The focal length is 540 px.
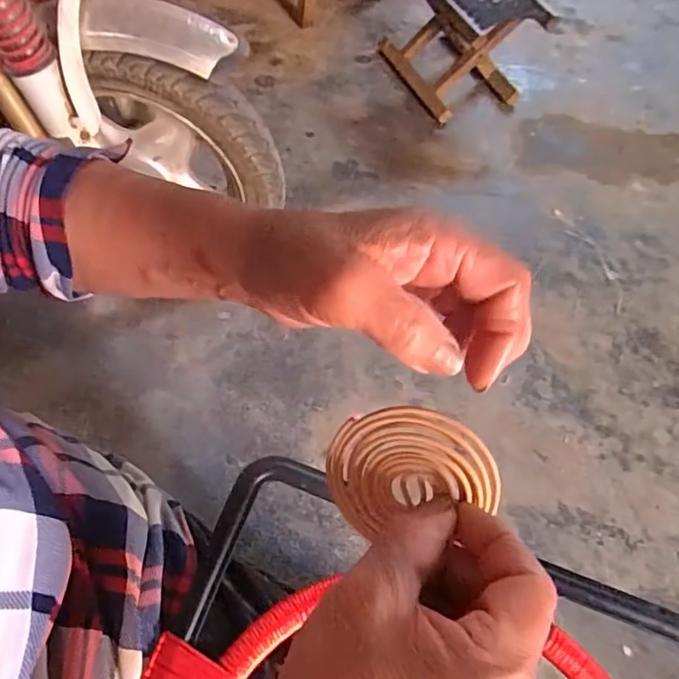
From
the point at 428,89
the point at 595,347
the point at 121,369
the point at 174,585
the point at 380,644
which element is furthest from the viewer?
the point at 428,89

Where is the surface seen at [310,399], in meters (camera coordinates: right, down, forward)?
(-0.052, 0.098, 0.852)

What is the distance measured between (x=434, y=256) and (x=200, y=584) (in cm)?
24.1

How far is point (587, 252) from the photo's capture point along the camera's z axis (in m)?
1.12

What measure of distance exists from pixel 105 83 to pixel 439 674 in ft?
2.16

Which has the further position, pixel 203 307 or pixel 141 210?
pixel 203 307

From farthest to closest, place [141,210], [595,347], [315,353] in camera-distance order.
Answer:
[595,347] > [315,353] > [141,210]

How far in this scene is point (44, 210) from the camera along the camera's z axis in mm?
285

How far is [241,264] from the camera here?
9.85 inches

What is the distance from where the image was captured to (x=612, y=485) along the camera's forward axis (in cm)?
88.8

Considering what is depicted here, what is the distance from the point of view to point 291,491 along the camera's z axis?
0.77 m

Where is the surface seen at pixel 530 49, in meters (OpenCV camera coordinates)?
(0.450, -0.706, 1.435)

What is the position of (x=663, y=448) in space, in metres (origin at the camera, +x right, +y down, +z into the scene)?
(0.507, 0.178, 0.937)

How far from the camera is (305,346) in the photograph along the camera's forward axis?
907 millimetres

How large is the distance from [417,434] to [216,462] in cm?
60.6

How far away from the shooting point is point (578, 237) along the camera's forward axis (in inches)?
44.67

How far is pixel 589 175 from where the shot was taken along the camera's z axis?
125.3cm

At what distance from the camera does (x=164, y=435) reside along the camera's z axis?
30.41 inches

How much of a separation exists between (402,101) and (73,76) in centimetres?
81.5

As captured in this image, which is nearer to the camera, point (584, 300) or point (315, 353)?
point (315, 353)

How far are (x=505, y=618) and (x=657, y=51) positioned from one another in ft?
5.69

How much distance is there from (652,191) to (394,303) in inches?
49.30

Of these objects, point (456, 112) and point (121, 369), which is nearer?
point (121, 369)
